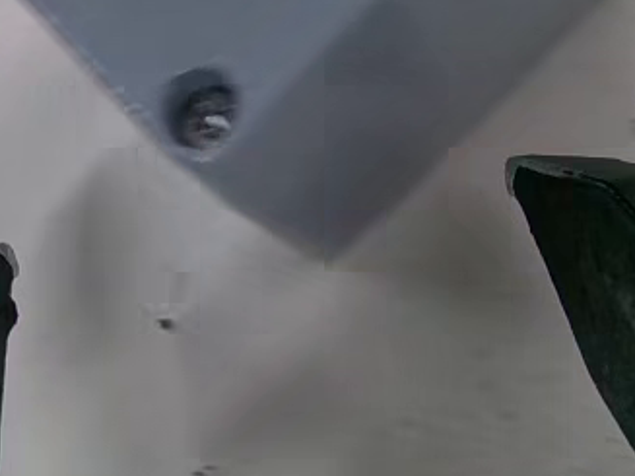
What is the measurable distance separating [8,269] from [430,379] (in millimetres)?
61

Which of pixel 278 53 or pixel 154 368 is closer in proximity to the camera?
pixel 278 53

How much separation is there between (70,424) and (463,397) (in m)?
0.055

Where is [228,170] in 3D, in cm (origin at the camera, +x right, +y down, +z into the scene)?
(-0.8, -0.6, 6.7)

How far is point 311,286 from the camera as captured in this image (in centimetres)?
11.0

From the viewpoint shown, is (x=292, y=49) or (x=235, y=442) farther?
(x=235, y=442)

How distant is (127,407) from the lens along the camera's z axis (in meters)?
0.110

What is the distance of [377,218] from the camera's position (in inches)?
4.20

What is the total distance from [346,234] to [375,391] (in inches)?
0.85

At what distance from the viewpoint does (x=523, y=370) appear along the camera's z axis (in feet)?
0.336

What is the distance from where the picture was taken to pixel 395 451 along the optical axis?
0.342ft

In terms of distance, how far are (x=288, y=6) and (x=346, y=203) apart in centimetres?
3.4

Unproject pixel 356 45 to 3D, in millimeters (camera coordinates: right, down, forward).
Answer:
(3, -16, 65)

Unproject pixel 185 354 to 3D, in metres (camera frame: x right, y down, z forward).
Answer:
(-0.019, 0.017, 0.111)

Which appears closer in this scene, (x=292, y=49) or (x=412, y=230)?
(x=292, y=49)

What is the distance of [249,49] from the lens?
0.205 ft

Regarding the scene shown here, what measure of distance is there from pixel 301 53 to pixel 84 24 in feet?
0.069

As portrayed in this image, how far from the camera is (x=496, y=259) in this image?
0.348 ft

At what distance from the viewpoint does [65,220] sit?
11.7 cm

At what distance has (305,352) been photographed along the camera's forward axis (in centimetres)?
10.9

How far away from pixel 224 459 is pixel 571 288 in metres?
0.051
